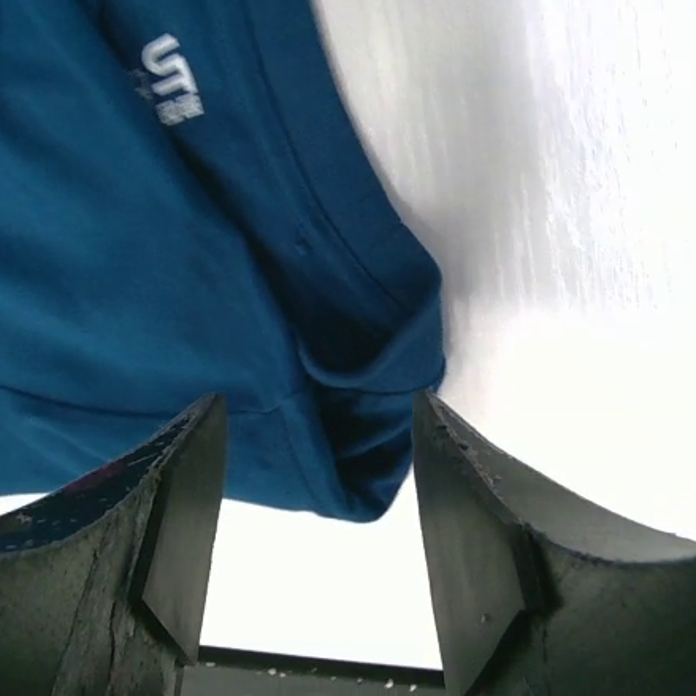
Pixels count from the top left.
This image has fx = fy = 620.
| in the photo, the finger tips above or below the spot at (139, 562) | above |
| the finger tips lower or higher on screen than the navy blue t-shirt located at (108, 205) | lower |
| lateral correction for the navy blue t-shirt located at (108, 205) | left |
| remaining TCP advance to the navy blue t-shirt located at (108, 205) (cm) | 7.2 |
